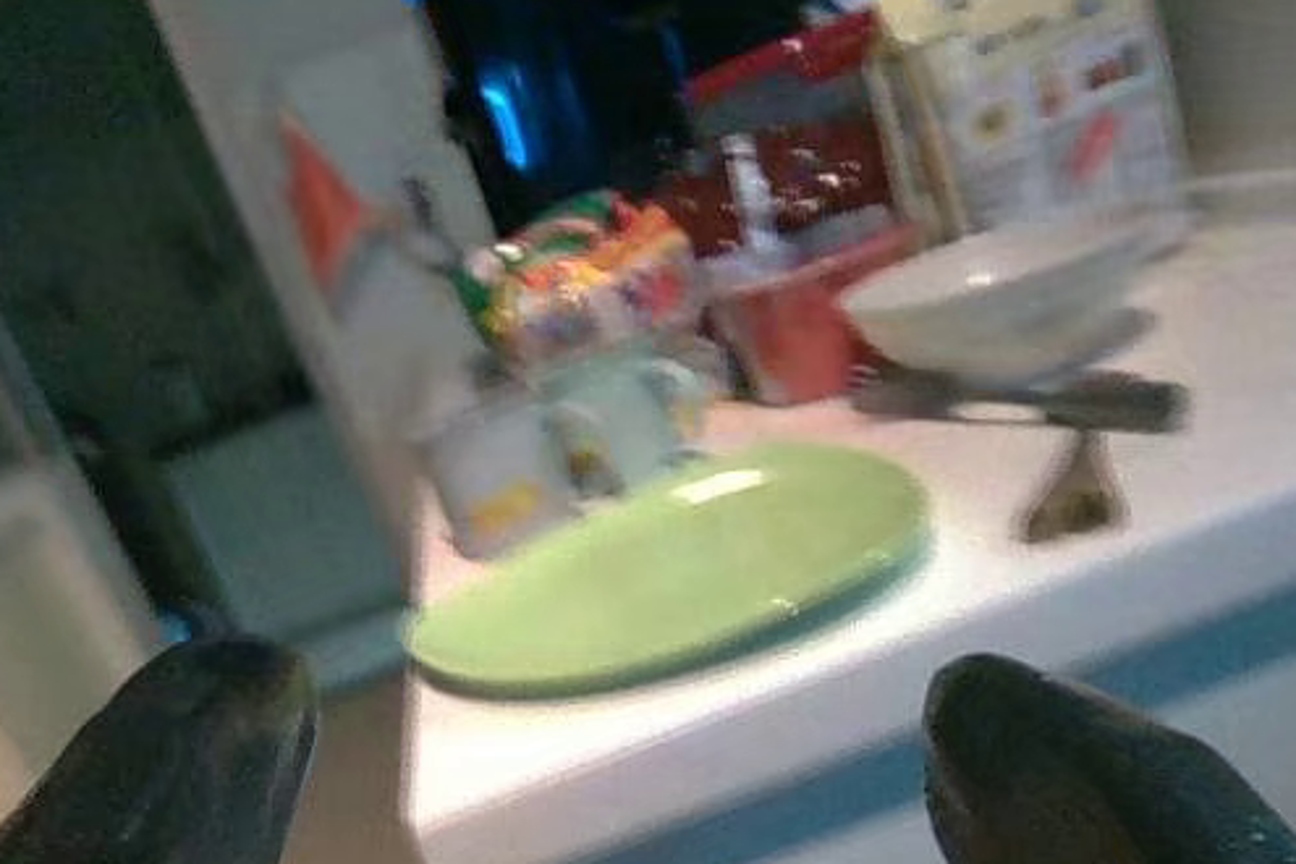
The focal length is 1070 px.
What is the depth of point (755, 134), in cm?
74.9
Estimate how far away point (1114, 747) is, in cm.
7.5
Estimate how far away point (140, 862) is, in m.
0.07
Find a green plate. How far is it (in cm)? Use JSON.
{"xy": [755, 545], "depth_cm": 48.1}
